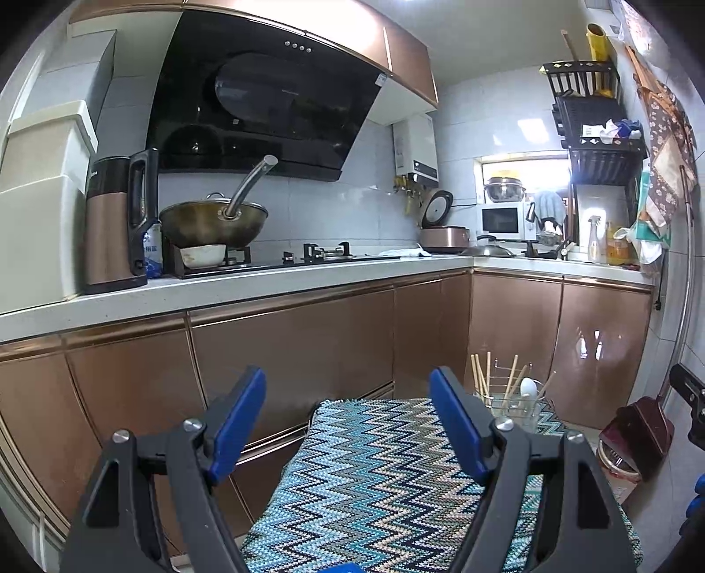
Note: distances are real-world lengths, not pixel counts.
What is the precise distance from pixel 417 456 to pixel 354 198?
50.48 inches

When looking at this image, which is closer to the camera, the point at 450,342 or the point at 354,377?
the point at 354,377

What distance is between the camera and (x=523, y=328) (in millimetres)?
1020

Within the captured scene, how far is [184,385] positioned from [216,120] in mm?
836

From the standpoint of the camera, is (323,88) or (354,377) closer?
(354,377)

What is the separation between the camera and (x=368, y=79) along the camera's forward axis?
2.860ft

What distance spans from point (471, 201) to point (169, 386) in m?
1.90

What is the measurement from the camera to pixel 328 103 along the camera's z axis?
0.86 m

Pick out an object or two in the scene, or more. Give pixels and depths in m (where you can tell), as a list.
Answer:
- white countertop [263, 282]: 0.510 m
- red dustpan [636, 440]
- wok [213, 227]: 0.588 m
- cloth [380, 479]: 0.391 m
- kettle [116, 220]

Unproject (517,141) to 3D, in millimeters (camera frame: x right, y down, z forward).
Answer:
(1108, -1024, 1306)

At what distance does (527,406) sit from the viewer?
1.229 ft

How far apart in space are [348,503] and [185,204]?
705 millimetres

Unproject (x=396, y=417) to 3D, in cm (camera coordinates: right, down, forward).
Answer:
(10.9, 28.0, 57.8)

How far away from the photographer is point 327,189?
4.196 ft

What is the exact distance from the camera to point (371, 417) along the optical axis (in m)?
0.59

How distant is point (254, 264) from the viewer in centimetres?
78.5

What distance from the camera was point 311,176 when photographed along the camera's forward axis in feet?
3.79

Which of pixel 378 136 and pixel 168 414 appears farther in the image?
pixel 378 136
